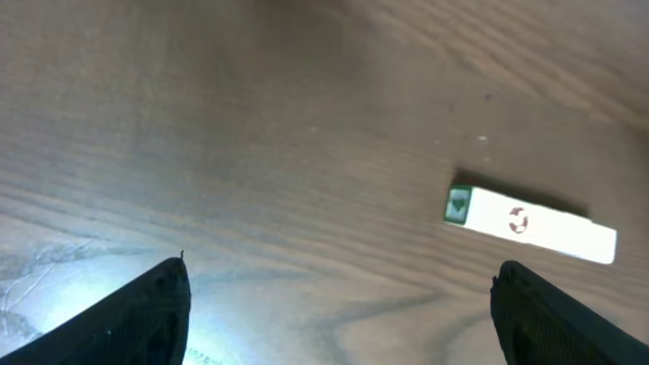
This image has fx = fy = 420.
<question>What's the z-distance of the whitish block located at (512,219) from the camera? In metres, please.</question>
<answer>0.311 m</answer>
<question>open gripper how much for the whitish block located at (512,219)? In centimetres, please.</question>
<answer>3.0 cm</answer>
